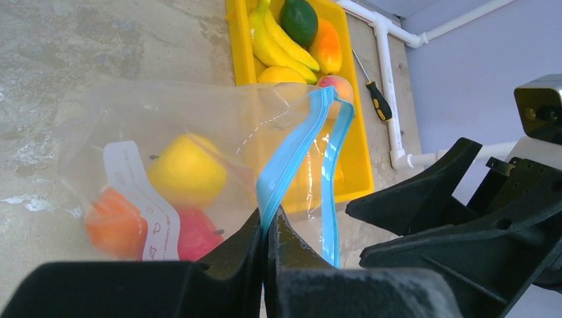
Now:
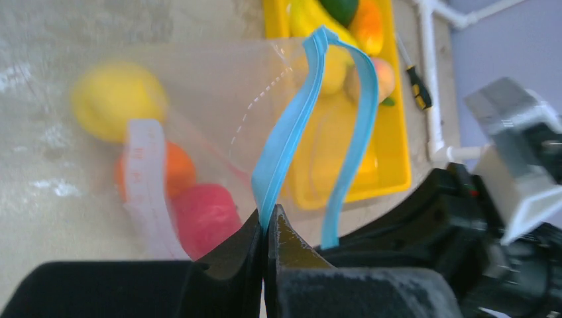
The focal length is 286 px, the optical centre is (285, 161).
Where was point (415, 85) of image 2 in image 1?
[375, 99]
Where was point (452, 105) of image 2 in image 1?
[412, 116]
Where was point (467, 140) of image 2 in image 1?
[426, 148]
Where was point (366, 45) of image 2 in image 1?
[327, 64]
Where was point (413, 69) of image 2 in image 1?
[373, 84]
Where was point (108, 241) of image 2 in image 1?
[81, 253]
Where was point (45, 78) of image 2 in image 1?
[18, 99]
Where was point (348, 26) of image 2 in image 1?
[309, 48]
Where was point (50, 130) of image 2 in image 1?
[23, 148]
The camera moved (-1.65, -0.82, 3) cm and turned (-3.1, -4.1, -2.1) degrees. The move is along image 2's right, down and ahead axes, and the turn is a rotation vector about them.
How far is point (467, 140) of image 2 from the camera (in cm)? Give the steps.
In image 1: (426, 148)
Lens distortion: small
Without the rotation = (426, 148) rotated by (3.1, 4.1, 2.1) degrees = (454, 137)
Disparity in x = 454 − 467 = -13 px
Pixels from centre = 454 − 285 = 169 px
Depth = (focal length × move right − pixels from centre × move ahead) ÷ disparity = (286 × (-1.65) − 169 × 3) ÷ (-13) = (-471.9 − 507) ÷ (-13) = -978.9 ÷ (-13) = 75.3 cm
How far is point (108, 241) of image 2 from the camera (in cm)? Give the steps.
In image 1: (81, 253)
Lens distortion: small
Without the rotation = (81, 253) rotated by (3.1, 4.1, 2.1) degrees = (110, 226)
Disparity in y = 226 − 241 = -15 px
Pixels from centre = 226 − 161 = 65 px
Depth = (focal length × move down − pixels from centre × move ahead) ÷ disparity = (286 × (-0.82) − 65 × 3) ÷ (-15) = (-234.52 − 195) ÷ (-15) = -429.52 ÷ (-15) = 28.6 cm
